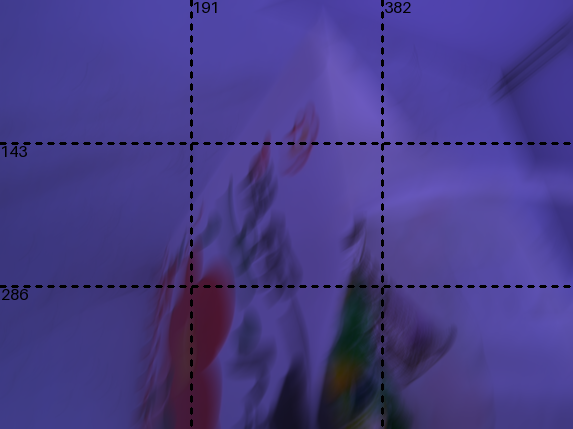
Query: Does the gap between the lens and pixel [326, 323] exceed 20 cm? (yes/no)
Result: no
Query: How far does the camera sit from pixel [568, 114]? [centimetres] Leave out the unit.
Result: 62.7
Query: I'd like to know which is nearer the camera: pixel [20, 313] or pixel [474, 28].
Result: pixel [20, 313]
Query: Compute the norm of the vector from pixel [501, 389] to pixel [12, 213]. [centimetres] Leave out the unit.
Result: 42.1
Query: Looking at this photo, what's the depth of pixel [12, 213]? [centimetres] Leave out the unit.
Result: 30.5
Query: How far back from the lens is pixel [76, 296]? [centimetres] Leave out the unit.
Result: 29.8
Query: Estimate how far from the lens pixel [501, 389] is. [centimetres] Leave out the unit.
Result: 20.8
